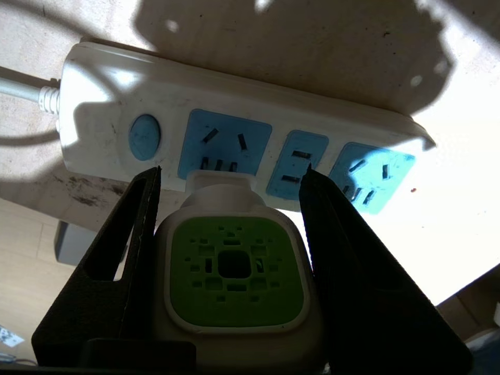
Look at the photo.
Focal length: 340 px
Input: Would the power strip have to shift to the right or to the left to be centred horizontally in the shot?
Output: right
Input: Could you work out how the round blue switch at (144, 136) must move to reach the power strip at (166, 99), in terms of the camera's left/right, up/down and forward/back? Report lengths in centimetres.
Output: 1.0 to the right; 1.3 up; 0.9 back
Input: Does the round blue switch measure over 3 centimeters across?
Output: no
